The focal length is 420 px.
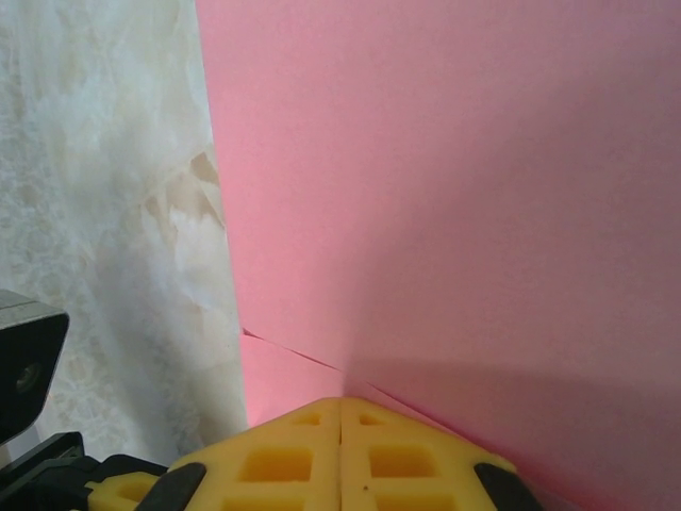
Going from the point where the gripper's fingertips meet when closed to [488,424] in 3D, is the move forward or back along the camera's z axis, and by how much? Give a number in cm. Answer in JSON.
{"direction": "back", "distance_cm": 2.4}

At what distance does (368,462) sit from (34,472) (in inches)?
5.56

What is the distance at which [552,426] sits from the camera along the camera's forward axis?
0.202 ft

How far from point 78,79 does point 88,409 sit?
0.692 ft

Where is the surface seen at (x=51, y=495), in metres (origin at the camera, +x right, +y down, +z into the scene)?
(-0.090, 0.073, 0.128)

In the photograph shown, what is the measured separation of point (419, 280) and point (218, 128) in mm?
63

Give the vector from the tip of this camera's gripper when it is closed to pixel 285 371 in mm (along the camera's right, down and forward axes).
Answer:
(-14, -8, 11)

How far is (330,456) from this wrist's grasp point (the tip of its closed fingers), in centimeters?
2.8

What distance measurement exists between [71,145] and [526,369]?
0.193 m

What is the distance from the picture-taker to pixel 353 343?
0.282 feet

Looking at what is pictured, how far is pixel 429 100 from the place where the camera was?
0.208ft

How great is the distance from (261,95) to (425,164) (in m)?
0.042

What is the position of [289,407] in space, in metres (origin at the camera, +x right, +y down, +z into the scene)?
(-0.013, 0.038, 0.107)

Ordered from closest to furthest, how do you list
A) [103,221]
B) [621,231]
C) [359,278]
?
1. [621,231]
2. [359,278]
3. [103,221]

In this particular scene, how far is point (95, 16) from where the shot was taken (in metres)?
0.134

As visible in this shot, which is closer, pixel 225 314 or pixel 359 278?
pixel 359 278

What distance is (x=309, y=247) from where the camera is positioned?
89 millimetres

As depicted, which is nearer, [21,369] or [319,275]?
[319,275]

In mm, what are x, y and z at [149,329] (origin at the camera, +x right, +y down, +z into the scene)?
(-75, 27, 163)

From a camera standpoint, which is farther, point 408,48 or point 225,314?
point 225,314

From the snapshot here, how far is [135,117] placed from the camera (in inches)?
5.16

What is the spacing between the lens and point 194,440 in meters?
0.159

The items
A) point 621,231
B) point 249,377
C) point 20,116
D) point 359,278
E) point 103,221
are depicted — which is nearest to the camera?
point 621,231

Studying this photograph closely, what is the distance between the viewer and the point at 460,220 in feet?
0.212

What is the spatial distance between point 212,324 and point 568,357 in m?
0.100

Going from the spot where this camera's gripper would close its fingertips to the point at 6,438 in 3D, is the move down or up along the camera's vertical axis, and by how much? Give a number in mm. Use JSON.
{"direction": "down", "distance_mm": 19}

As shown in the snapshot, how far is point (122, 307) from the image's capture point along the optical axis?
178 mm
